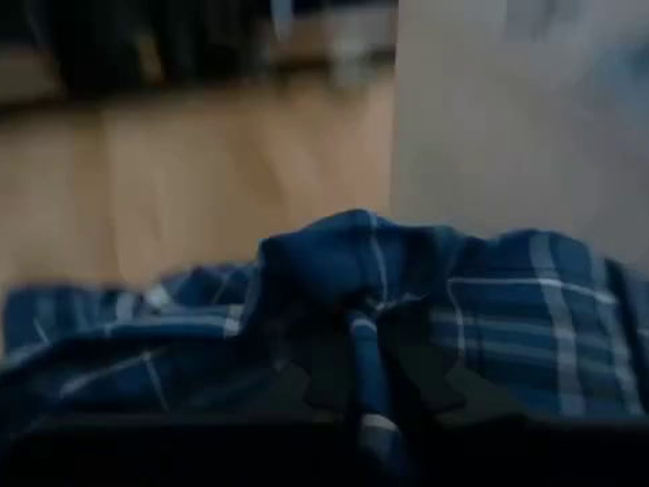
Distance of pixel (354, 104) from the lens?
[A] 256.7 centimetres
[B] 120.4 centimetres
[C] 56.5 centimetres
[C]
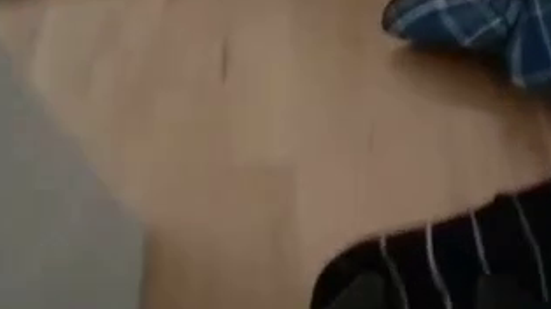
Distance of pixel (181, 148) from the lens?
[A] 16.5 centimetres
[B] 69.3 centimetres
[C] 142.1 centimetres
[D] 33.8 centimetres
[D]
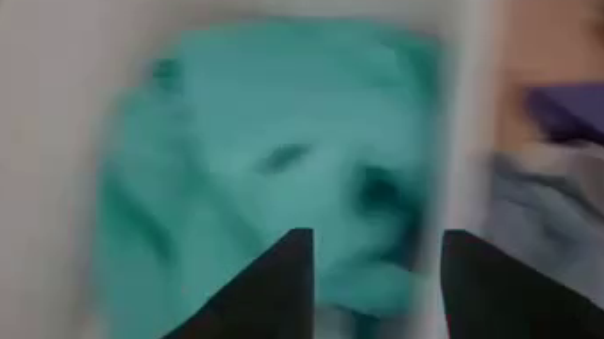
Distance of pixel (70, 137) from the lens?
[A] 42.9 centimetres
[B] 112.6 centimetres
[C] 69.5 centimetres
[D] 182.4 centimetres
[A]
